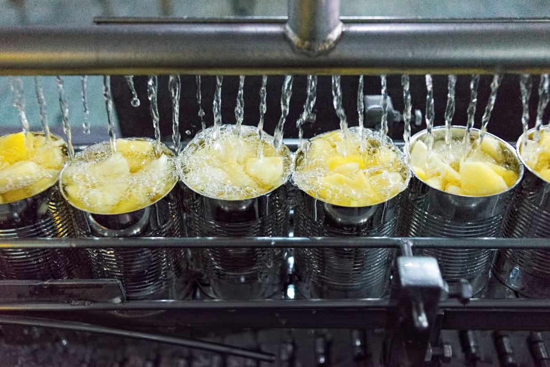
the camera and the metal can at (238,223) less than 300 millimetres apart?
No
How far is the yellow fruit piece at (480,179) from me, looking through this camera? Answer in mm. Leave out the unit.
558
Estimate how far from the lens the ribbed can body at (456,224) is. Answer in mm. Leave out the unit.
563
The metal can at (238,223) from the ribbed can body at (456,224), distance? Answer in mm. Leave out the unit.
159
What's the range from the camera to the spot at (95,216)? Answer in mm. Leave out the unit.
542
